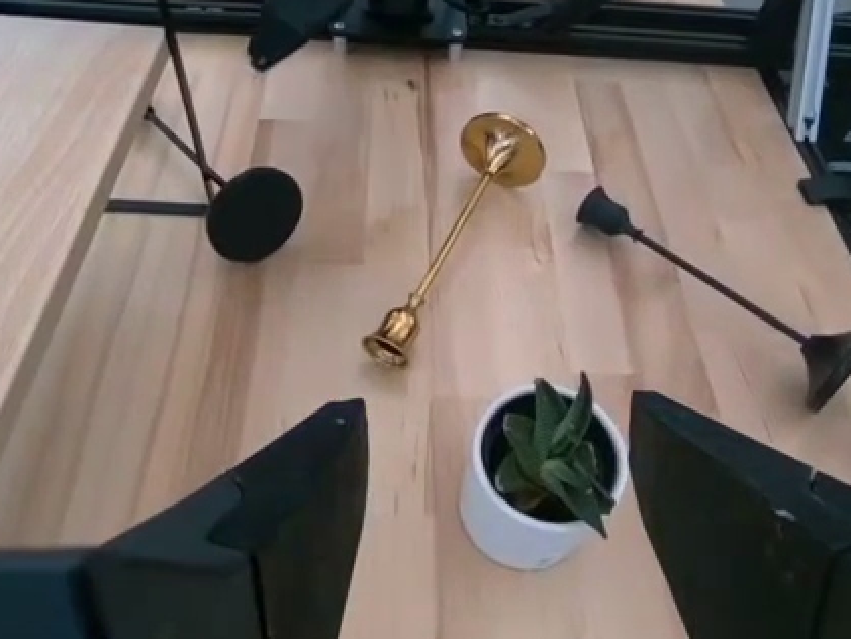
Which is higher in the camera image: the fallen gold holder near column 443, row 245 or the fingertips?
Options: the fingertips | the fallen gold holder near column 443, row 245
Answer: the fallen gold holder near column 443, row 245
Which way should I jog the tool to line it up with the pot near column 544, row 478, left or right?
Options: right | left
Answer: right
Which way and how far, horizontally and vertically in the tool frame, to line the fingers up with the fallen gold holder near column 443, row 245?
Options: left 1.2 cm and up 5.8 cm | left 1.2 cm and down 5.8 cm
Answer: left 1.2 cm and down 5.8 cm
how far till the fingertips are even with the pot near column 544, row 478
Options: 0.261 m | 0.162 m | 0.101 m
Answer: 0.162 m
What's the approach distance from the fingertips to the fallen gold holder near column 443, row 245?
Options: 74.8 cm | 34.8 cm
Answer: 34.8 cm
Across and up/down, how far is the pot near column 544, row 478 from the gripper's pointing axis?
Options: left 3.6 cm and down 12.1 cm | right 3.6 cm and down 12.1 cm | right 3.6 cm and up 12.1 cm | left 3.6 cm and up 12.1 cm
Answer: right 3.6 cm and down 12.1 cm
